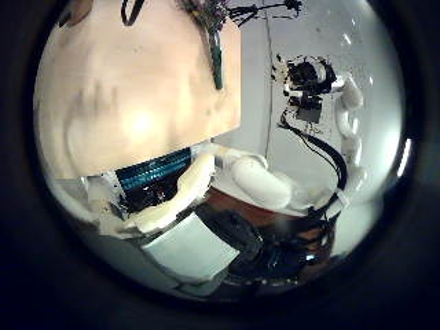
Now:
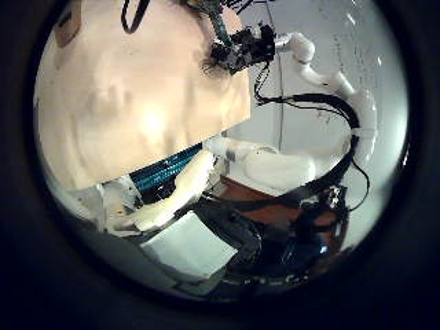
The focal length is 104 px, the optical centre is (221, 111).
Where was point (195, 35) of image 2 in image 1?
[195, 42]
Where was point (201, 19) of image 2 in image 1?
[202, 29]
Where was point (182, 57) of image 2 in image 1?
[181, 61]
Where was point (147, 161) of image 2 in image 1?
[135, 160]
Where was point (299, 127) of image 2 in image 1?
[285, 139]
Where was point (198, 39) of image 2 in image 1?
[197, 46]
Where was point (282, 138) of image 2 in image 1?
[268, 147]
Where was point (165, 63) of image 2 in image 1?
[164, 65]
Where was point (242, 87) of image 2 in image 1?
[234, 96]
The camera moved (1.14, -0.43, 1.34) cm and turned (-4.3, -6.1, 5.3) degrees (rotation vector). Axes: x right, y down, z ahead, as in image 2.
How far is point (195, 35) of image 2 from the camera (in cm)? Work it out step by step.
In image 1: (195, 42)
Lens distortion: too large to triangulate
Estimated depth ≈ 35.6 cm
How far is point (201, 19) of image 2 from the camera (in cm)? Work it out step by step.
In image 1: (202, 29)
Lens distortion: too large to triangulate
Estimated depth ≈ 36.5 cm
